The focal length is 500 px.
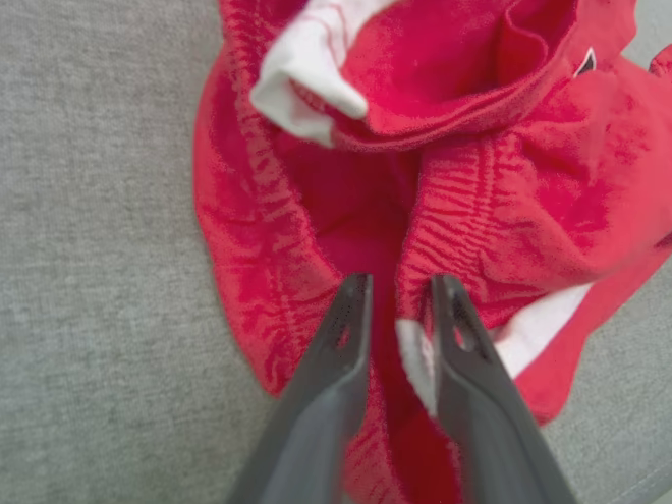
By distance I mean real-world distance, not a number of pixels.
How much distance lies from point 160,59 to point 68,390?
81mm

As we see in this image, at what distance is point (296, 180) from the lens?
0.395 feet

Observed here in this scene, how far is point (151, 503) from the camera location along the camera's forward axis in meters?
0.10

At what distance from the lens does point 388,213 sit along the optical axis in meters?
0.12

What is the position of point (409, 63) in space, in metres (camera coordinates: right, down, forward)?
(0.016, -0.039, 0.102)

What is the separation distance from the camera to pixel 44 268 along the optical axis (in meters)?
0.10

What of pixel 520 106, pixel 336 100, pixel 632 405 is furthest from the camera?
pixel 632 405

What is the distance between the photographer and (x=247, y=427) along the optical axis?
4.33 inches

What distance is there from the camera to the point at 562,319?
0.398 ft

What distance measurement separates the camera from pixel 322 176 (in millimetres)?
122

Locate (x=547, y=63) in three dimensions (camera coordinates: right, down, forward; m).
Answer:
(0.047, -0.042, 0.105)

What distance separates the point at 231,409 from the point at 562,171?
0.10 m

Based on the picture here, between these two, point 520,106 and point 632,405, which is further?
point 632,405

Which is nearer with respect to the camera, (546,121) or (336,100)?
(336,100)

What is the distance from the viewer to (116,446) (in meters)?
0.10

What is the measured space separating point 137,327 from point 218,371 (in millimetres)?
19

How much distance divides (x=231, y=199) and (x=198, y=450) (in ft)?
0.18

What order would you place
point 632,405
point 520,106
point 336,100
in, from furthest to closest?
point 632,405, point 520,106, point 336,100

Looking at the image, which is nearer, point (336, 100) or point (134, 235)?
point (336, 100)

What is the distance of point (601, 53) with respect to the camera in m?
0.15

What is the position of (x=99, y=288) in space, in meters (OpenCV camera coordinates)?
(-0.048, 0.007, 0.105)

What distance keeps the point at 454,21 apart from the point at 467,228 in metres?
0.04
